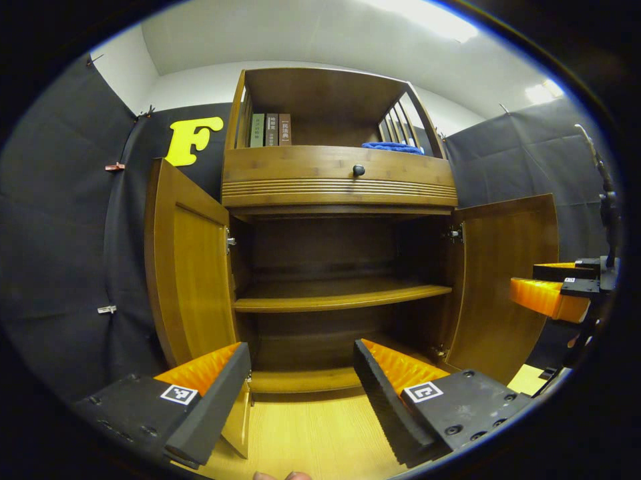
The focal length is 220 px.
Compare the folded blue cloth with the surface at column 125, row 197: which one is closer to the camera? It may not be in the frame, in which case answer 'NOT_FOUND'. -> the folded blue cloth
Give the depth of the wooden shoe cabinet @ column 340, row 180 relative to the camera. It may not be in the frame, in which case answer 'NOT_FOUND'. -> 411 mm
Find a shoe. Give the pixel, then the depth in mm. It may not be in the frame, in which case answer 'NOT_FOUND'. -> NOT_FOUND
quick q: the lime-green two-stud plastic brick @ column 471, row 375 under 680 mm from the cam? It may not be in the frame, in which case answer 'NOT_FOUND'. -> NOT_FOUND
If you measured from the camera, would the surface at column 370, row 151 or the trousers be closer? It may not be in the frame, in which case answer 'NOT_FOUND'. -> NOT_FOUND
